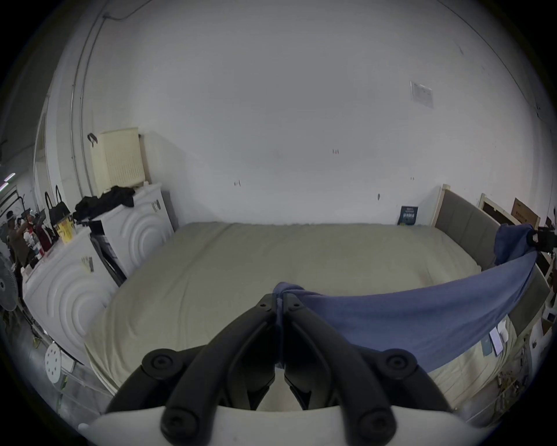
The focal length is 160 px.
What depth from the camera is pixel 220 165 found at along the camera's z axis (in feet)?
3.457

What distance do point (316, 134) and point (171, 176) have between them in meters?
1.134

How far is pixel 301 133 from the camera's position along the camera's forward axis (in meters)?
0.906

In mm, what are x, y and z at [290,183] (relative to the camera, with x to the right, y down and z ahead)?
(75, -263, 1068)

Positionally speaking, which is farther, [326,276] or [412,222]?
[412,222]

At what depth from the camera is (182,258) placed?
2.613ft

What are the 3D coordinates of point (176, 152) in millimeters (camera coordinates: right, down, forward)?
(-777, -546, 1025)

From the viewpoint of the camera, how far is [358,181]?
999mm

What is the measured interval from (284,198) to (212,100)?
0.849 meters

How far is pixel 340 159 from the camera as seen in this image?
950 millimetres

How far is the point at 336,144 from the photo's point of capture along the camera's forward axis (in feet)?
2.984

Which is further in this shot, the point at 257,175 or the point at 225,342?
the point at 257,175

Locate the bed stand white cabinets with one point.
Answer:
(90, 271)

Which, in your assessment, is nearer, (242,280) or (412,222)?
(242,280)

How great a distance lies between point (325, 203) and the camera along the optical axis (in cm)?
110.2

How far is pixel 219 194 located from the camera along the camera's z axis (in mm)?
1162

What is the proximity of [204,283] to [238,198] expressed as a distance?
0.677 metres

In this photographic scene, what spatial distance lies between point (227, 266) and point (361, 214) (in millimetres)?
957
